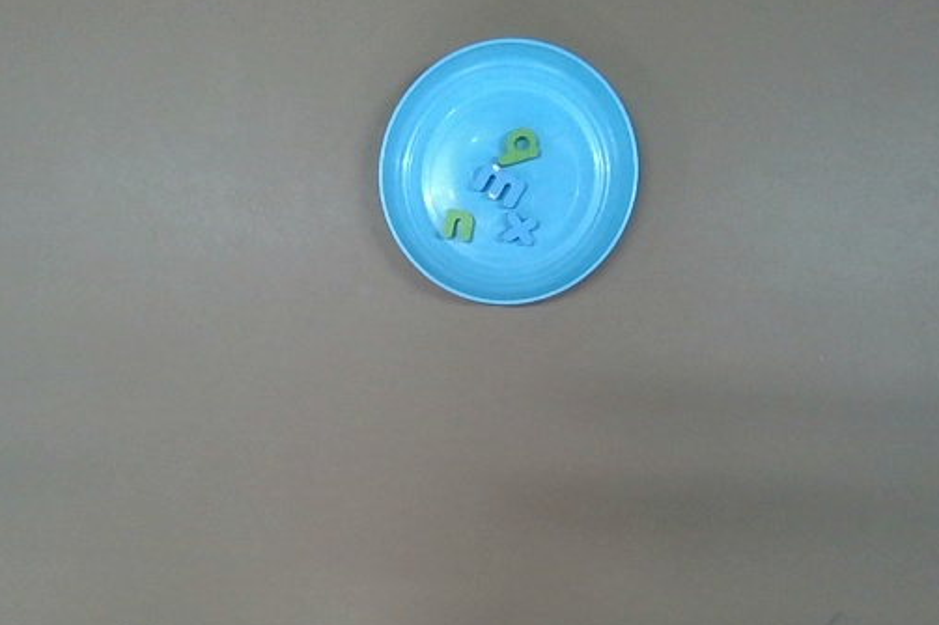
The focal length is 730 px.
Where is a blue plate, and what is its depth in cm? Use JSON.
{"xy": [508, 176], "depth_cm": 57.4}
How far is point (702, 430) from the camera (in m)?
0.61
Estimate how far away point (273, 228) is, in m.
0.60
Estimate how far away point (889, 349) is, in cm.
59.0
